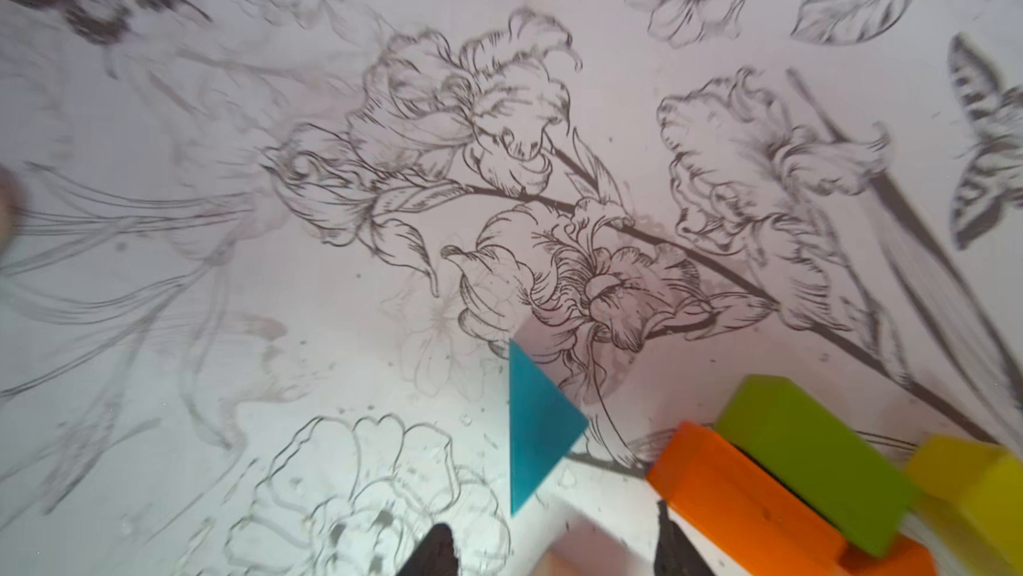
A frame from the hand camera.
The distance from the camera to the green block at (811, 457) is 14.9 centimeters.
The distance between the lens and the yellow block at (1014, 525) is 15.1 centimeters.
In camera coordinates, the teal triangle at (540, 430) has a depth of 13.9 centimeters.
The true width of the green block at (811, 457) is 3.1 centimeters.
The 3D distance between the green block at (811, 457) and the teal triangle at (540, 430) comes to 10.3 centimeters.
